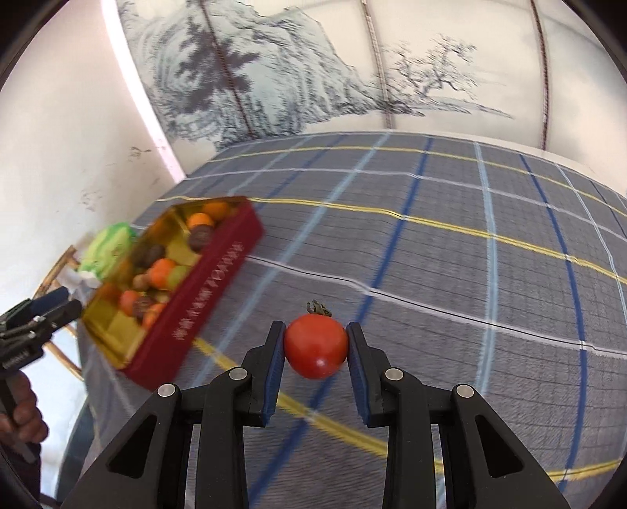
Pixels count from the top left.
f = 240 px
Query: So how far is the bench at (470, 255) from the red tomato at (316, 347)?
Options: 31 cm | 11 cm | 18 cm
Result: 18 cm
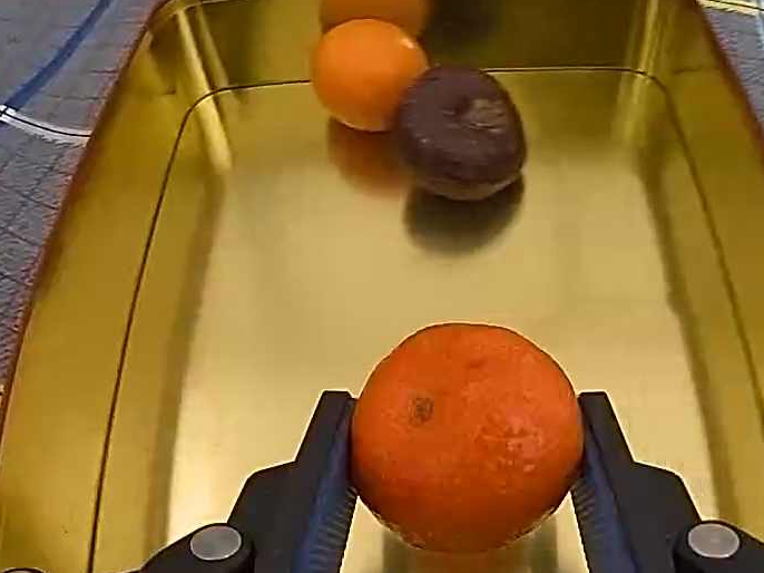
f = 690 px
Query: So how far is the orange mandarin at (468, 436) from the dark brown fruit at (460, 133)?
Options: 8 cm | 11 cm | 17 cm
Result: 11 cm
